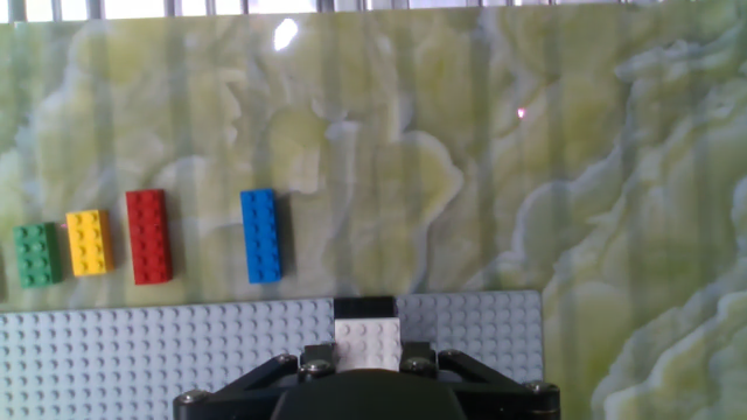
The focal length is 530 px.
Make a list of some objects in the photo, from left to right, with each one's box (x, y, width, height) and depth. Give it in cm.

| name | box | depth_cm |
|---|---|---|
| gray lego baseplate | [0, 292, 543, 128] | 27.6 |
| green lego brick | [13, 223, 49, 65] | 26.5 |
| yellow lego brick | [67, 210, 47, 66] | 26.9 |
| red lego brick | [126, 189, 47, 96] | 26.9 |
| blue lego brick | [240, 189, 41, 95] | 27.2 |
| black lego brick | [334, 296, 63, 24] | 27.6 |

